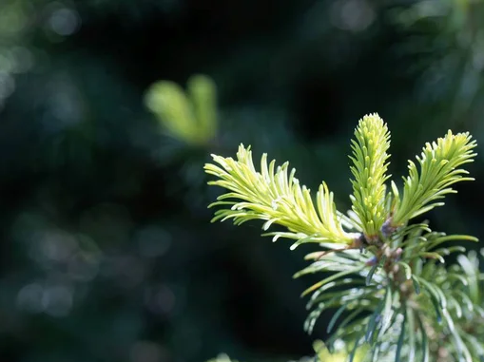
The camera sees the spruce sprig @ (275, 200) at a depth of 27 centimeters.
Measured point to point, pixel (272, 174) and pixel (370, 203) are 3 centimeters apart.
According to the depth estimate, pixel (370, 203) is 27 centimeters from the camera.
